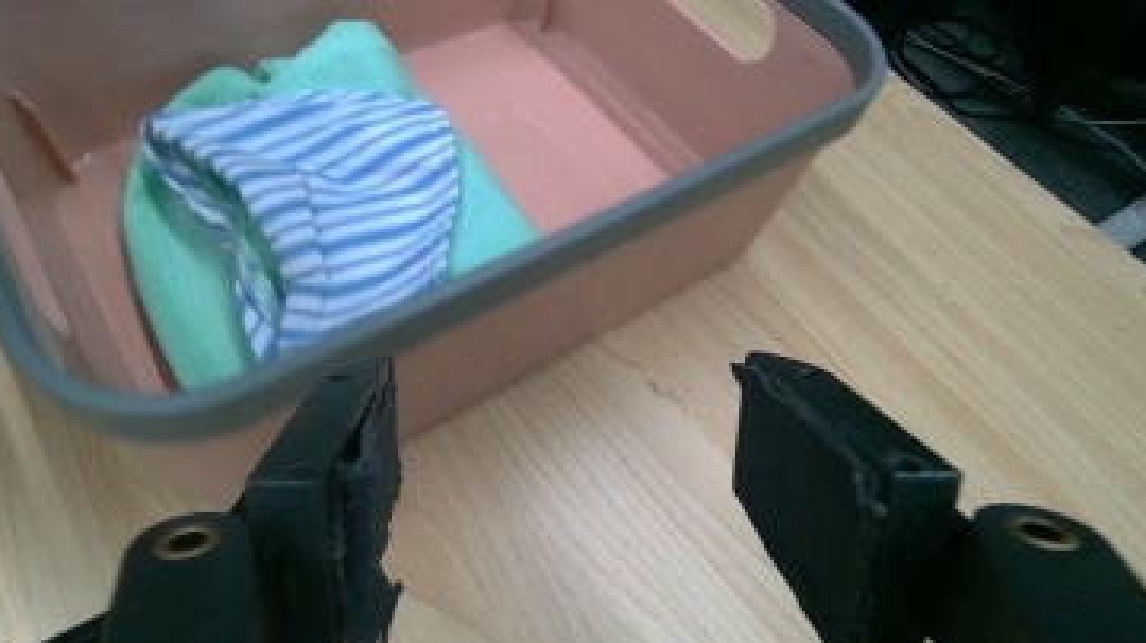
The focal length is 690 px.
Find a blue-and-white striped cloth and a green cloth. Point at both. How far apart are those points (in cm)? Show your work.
Blue-and-white striped cloth: pixel (316, 170), depth ≈ 25.7 cm
Green cloth: pixel (351, 62), depth ≈ 27.7 cm
Difference in the image plane ≈ 5.0 cm
Depth difference = 27.7 - 25.7 = 2.0 cm
Straight-line distance = sqrt(difference in the image plane^2 + depth difference^2) = sqrt(5.0^2 + 2.0^2) = 5.4 cm
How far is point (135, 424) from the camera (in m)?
0.137
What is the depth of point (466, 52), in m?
0.339
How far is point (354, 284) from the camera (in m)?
0.227
